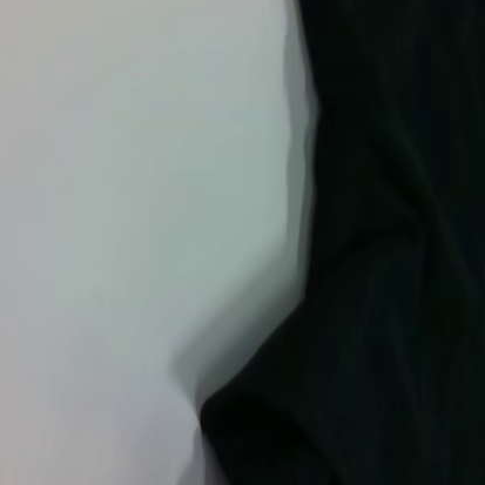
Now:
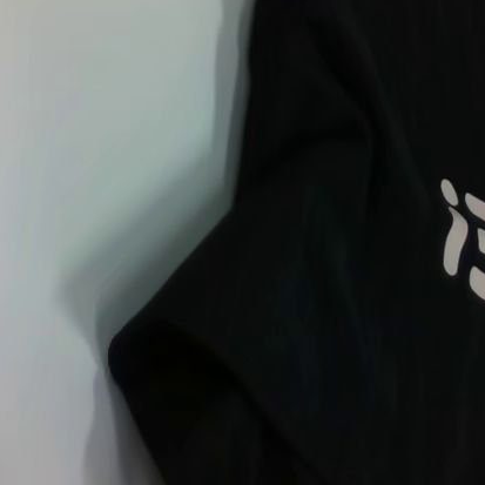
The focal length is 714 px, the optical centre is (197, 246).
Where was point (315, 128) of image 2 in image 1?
[373, 224]
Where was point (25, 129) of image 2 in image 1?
[142, 236]
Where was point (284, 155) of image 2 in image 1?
[347, 248]
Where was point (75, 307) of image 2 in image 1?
[181, 381]
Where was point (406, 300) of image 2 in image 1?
[458, 375]
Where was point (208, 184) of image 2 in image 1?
[283, 275]
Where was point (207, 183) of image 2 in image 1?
[282, 274]
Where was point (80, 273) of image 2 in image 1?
[184, 352]
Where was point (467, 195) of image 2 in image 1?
out of view
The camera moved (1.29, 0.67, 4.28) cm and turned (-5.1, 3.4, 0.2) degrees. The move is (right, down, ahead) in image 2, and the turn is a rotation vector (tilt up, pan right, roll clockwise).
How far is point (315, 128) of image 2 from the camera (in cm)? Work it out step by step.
In image 1: (373, 224)
Lens distortion: small
Corrected for the turn = (373, 224) rotated by (5.1, -3.4, -0.2) degrees = (329, 160)
Shift in y = 160 - 128 = 32 px
Pixels from centre = 160 - 246 = -86 px
Depth = (focal length * move down - pixels from centre * move ahead) / shift = (714 * 0.67 - (-86) * 4.28) / 32 = (478.38 - (-368.08)) / 32 = 846.46 / 32 = 26.5 cm
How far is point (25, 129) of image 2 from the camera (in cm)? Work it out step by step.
In image 1: (142, 236)
Lens distortion: small
Corrected for the turn = (142, 236) rotated by (5.1, -3.4, -0.2) degrees = (99, 172)
Shift in x = 99 - 25 = 74 px
Pixels from centre = 99 - 197 = -98 px
Depth = (focal length * move right - pixels from centre * move ahead) / shift = (714 * 1.29 - (-98) * 4.28) / 74 = (921.06 - (-419.44)) / 74 = 1340.5 / 74 = 18.1 cm
